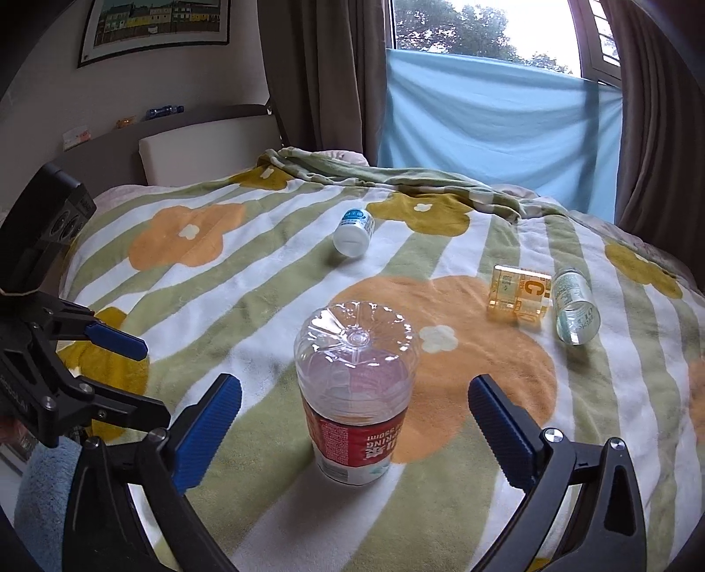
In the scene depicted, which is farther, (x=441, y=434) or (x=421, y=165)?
(x=421, y=165)

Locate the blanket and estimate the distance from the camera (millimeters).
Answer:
[273, 308], 355 millimeters

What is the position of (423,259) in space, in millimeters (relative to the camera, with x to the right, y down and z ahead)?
(117, -67, 437)

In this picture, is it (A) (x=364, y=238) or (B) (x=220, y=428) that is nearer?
(B) (x=220, y=428)

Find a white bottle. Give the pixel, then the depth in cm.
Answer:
[354, 231], 44.0 cm

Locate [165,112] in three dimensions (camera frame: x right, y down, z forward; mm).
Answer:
(-759, -761, 694)

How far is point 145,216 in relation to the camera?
486 millimetres

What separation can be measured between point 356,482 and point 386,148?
4.123 ft

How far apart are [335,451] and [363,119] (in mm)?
1191

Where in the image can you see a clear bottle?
(574, 306)

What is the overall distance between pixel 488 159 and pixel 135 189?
1300 mm

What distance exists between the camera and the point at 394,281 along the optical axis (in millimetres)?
397

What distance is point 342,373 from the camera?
11.9 cm

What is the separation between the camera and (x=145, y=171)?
664 millimetres

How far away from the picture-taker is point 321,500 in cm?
15.6

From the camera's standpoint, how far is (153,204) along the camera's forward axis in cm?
52.5

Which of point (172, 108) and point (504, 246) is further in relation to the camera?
point (172, 108)

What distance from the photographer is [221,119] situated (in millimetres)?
866

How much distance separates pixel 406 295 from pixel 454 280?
0.083 meters

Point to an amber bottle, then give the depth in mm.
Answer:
[519,296], 291 mm

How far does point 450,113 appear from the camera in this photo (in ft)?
2.891
